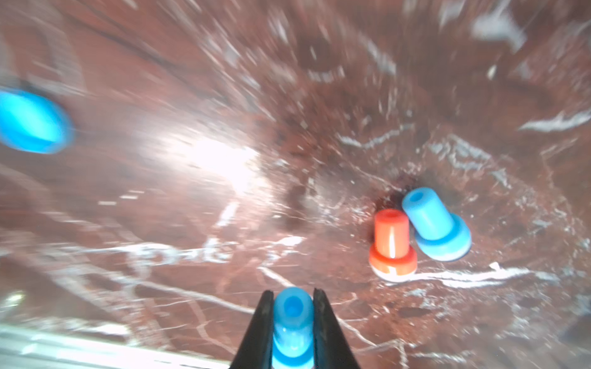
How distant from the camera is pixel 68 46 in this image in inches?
3.50

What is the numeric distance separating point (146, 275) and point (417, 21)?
0.218 m

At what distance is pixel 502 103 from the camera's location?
104mm

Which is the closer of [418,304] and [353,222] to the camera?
[353,222]

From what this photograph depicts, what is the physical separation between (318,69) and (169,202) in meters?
0.111

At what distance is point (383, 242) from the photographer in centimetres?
12.3

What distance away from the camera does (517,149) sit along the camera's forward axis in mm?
115

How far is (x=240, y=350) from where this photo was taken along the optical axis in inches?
2.51

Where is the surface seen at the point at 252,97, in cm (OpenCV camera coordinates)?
(-2.1, -3.9, 10.0)

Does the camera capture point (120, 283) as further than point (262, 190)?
Yes

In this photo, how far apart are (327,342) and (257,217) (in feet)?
0.263

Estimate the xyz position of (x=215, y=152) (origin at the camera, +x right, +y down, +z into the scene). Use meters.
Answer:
(-0.043, -0.016, 0.113)

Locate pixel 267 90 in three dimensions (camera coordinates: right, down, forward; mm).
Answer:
(-13, -42, 99)

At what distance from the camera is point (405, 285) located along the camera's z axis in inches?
6.58

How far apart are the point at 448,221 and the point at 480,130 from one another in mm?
47

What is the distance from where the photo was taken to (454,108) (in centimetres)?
10.4

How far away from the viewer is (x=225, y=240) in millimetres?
143

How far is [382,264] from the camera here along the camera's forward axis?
12.5cm

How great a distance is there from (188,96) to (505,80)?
14.9 centimetres

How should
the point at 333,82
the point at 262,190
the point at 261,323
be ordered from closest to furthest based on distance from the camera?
the point at 261,323 → the point at 333,82 → the point at 262,190

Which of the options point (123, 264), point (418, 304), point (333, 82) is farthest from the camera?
point (418, 304)

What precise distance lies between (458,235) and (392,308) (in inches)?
3.92
